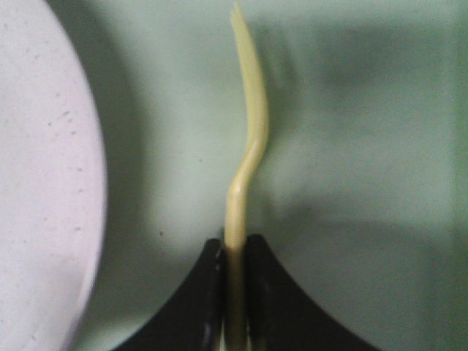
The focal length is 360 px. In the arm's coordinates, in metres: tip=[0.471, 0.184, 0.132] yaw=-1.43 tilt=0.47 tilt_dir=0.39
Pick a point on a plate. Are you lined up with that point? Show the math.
Plate: at (53, 175)
Where the gripper would land: (243, 261)
Error right in the image ~ -0.066 m
Error up in the image ~ 0.032 m
Image right, in the arm's axes = (cos(yaw), sin(yaw)) = (cos(-1.43), sin(-1.43)) = (0.140, -0.990)
Image up, in the arm's axes = (-sin(yaw), cos(yaw)) = (0.990, 0.140)
Move = error right * image right + error up * image up = -0.066 * (0.140, -0.990) + 0.032 * (0.990, 0.140) = (0.022, 0.070) m
Goal = tip + move = (0.471, 0.184) + (0.022, 0.070) = (0.493, 0.254) m
Distance to move = sqrt(0.022**2 + 0.070**2) = 0.073 m
Lined up (within 0.02 m)? 0.073 >= 0.02, so no
